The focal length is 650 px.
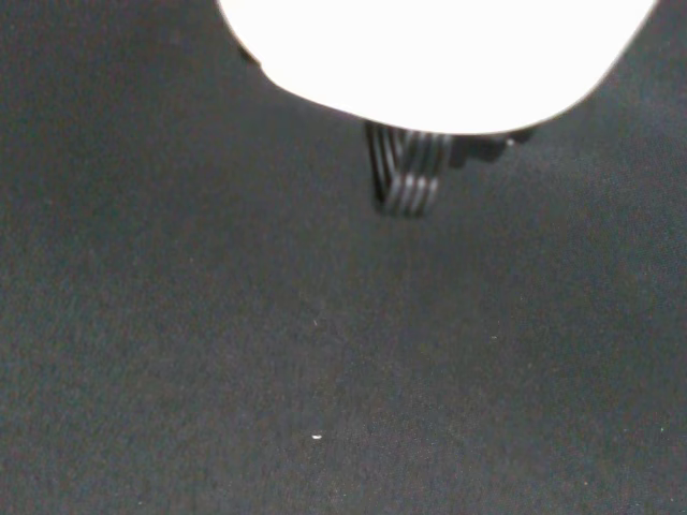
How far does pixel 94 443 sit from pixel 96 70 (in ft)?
0.43

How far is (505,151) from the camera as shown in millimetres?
225

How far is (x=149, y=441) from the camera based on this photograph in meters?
0.23

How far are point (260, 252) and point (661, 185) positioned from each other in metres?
0.14

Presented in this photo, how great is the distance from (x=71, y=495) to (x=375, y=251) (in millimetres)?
137

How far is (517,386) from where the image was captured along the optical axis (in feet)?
0.73

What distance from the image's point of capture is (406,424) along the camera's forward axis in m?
0.23

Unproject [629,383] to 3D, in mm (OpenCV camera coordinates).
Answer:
(95, 42, 222)

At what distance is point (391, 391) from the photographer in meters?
0.23

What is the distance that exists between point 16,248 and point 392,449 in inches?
5.91

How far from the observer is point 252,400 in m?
0.23

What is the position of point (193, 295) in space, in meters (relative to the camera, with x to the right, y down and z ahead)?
(-0.054, 0.013, 0.231)

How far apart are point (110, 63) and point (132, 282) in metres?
0.08

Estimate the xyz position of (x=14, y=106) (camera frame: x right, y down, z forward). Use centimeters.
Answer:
(-11.8, -5.4, 23.6)

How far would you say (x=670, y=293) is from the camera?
221mm

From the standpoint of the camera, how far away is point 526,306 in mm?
224

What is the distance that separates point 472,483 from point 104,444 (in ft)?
0.42

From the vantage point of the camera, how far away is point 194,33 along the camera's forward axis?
232 millimetres
